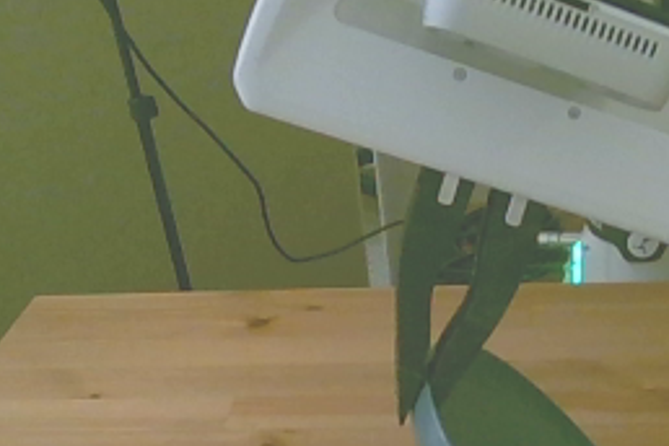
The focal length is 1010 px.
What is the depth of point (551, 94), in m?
0.378
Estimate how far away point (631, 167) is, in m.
0.388
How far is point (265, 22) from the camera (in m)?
0.356
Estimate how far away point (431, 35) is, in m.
0.368
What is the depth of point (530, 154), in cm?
38.1
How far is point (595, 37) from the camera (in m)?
0.376
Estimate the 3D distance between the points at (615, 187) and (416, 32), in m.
0.095
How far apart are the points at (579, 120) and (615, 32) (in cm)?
3.5
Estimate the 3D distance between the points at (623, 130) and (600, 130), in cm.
0.9
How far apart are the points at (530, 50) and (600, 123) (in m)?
0.038
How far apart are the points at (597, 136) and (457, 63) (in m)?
0.059
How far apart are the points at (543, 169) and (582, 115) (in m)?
0.025
